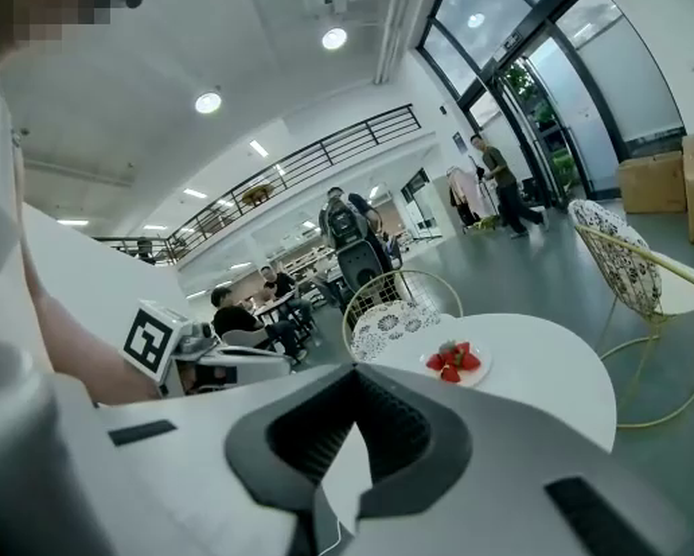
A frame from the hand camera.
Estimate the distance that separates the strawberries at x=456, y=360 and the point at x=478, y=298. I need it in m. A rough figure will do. 2.0
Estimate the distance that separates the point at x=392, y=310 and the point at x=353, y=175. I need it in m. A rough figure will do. 4.3
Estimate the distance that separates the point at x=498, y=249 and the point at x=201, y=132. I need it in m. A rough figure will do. 6.4
